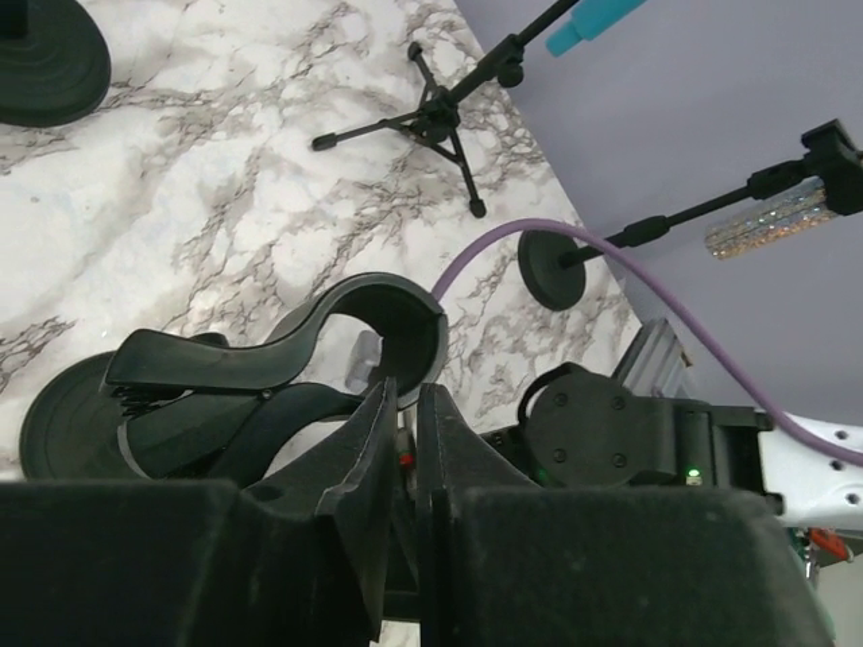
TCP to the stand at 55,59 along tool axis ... 0.27 meters
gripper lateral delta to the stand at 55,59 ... left by 0.24 meters
